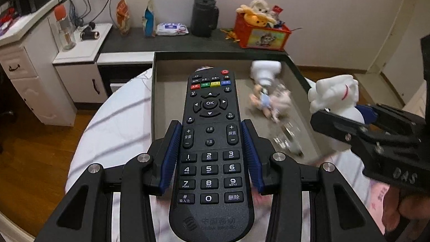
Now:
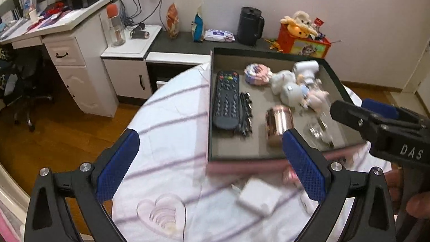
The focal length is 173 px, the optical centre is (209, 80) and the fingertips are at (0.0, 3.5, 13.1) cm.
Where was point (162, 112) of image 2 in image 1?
[105, 136]
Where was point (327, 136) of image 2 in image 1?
[295, 146]
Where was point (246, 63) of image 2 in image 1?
[196, 66]
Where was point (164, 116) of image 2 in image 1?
[107, 142]
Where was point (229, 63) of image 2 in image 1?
[176, 68]
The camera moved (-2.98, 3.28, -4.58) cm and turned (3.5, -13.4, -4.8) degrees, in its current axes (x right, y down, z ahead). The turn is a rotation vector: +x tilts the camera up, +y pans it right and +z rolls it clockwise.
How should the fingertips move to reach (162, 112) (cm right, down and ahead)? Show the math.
In image 1: (105, 136)
Lens distortion: too large to triangulate
Depth ~ 28.8 cm
Right of the camera ~ -8.1 cm
Down from the camera ~ 5.6 cm
Offset = (right, down, depth) - fingertips = (-8.1, 5.6, 28.8) - (0.0, 3.5, 13.1) = (-8.1, 2.1, 15.7) cm
Between the fingers? no
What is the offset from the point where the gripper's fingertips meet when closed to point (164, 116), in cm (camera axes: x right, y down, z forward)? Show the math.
In image 1: (107, 142)
Lens distortion: too large to triangulate
Depth ~ 28.1 cm
Right of the camera ~ -7.5 cm
Down from the camera ~ 6.2 cm
Offset = (right, down, depth) - fingertips = (-7.5, 6.2, 28.1) - (0.0, 3.5, 13.1) = (-7.5, 2.7, 15.0) cm
Between the fingers? no
